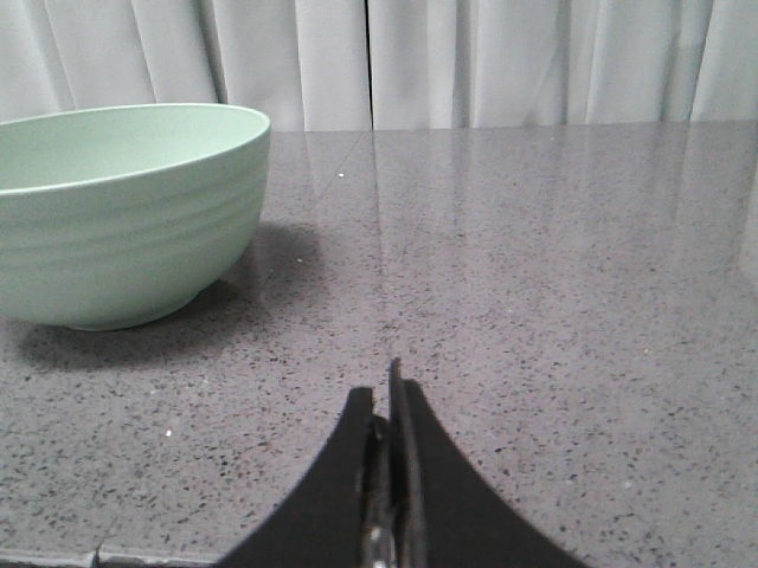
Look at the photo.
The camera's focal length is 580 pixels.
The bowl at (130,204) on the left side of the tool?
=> Yes
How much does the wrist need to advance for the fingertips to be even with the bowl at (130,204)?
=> ~14.4 centimeters
